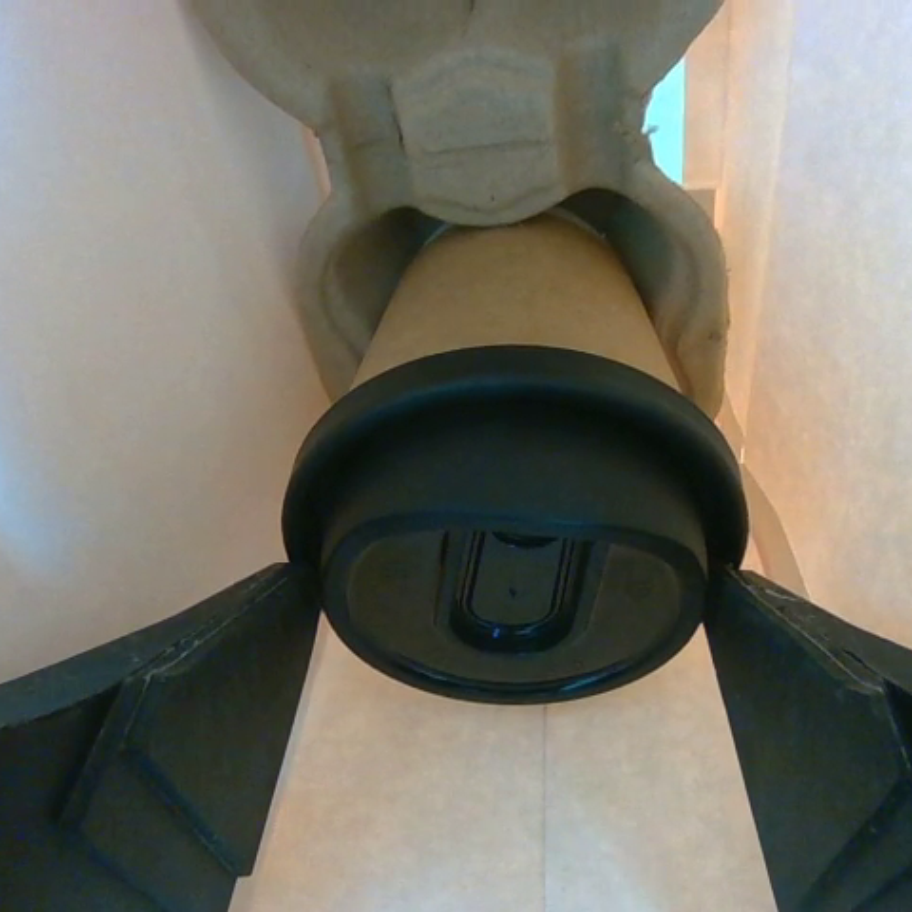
Prompt: If the two objects were slid sideways until they lined up along the camera's line of sight, which would block the other from view, the pulp carrier at (477, 114) or the takeout coffee at (512, 475)?
(A) the pulp carrier (B) the takeout coffee
Response: (B) the takeout coffee

Prompt: Cutting a taut straight cable from the camera to each object, which object, the takeout coffee at (512, 475) or the pulp carrier at (477, 114), gets the longer cable?
(A) the takeout coffee (B) the pulp carrier
Response: (B) the pulp carrier

